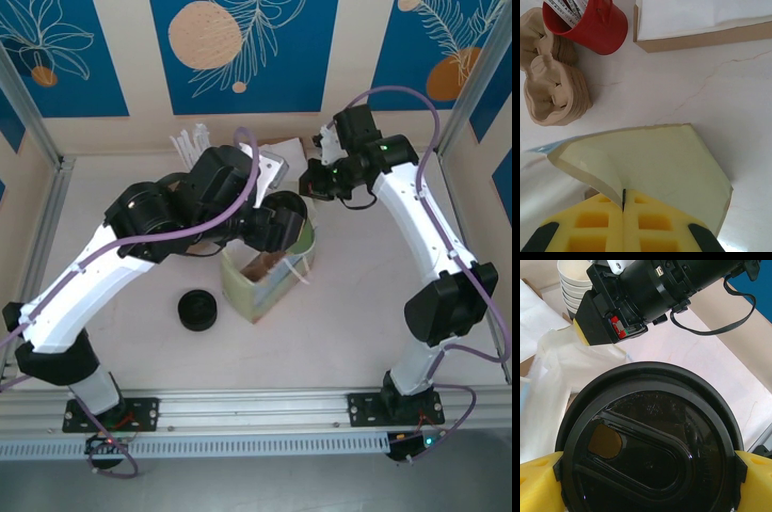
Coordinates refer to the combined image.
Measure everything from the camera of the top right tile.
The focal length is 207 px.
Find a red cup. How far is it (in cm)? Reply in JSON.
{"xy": [591, 23], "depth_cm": 30.6}
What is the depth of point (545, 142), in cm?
49.8
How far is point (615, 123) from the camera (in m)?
0.397
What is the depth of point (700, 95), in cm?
31.8
